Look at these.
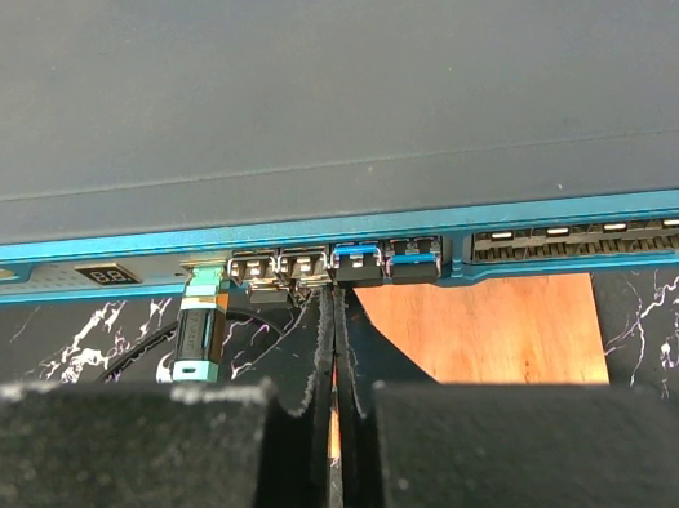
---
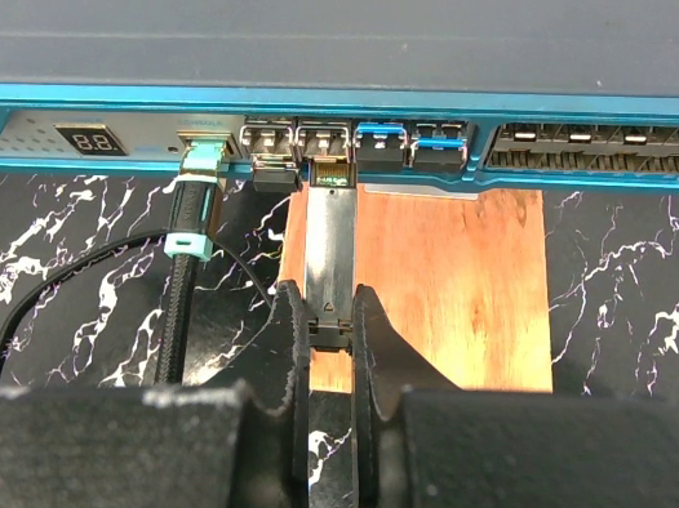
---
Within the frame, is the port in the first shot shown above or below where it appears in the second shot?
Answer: Below
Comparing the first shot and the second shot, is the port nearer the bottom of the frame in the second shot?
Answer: No
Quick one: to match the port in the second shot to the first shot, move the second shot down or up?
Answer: Down
